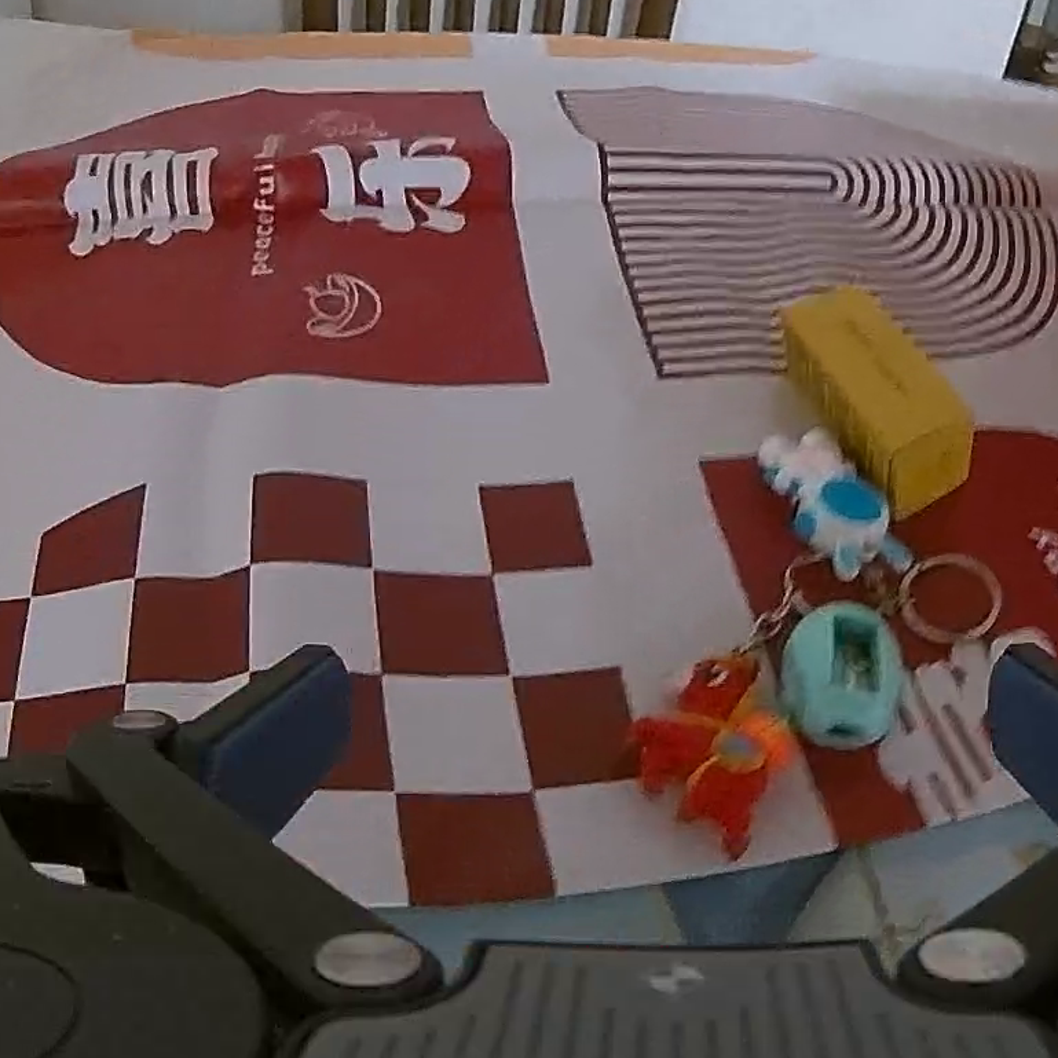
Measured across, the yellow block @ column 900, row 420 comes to 3.8 centimetres.
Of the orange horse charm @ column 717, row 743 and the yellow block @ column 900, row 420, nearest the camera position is the orange horse charm.
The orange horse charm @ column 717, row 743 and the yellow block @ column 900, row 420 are 11.7 centimetres apart.
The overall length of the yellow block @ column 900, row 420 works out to 7.8 centimetres.
